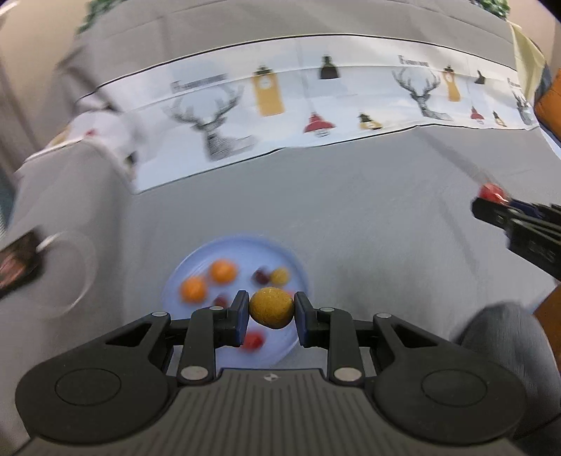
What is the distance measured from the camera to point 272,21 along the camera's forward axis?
0.47 metres

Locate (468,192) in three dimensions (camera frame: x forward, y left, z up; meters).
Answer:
(0.432, -0.411, 0.086)

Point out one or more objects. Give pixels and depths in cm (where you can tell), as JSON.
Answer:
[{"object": "small yellow-brown fruit", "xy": [272, 312], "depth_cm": 12.9}, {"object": "blue plate", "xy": [196, 261], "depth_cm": 36.7}, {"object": "gray bed cover", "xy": [368, 210], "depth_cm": 43.0}, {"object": "white cloth band", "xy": [316, 105]}, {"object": "dark phone", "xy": [16, 261]}, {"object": "white cable", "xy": [75, 272]}]

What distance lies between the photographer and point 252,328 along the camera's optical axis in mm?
315

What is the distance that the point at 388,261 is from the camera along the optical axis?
1.195 ft

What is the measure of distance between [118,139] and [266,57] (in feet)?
1.28

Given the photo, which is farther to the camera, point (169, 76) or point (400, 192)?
point (169, 76)

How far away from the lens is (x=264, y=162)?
52.9 centimetres

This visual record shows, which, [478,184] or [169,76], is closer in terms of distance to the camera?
[478,184]

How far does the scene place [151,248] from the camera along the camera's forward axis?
1.362 feet

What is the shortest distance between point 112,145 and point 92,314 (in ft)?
1.14

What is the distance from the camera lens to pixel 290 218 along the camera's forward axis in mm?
433

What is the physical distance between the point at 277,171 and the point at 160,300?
1.067ft

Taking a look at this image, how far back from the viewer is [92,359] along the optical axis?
0.180 ft

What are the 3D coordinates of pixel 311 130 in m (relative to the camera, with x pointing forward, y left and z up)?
(0.586, -0.090, 0.247)

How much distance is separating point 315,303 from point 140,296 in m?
0.26

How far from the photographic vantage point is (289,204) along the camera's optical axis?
0.45m

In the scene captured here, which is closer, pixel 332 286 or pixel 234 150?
pixel 332 286
